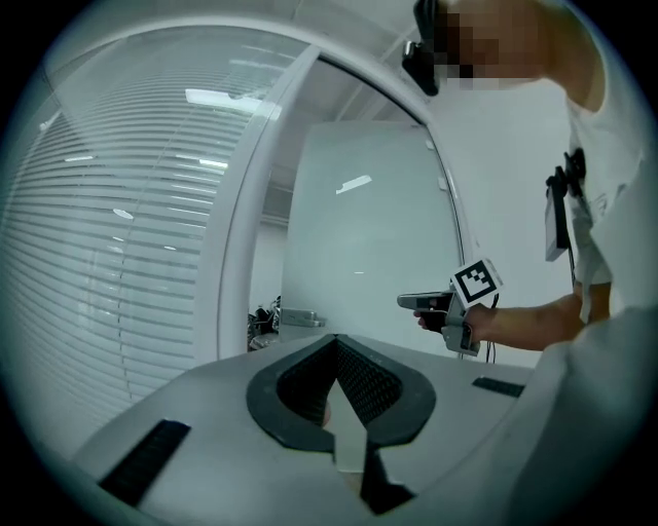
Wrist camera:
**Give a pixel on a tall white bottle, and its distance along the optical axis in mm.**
not found

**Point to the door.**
(361, 237)

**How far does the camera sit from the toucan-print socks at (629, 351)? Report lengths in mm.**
no toucan-print socks in this image

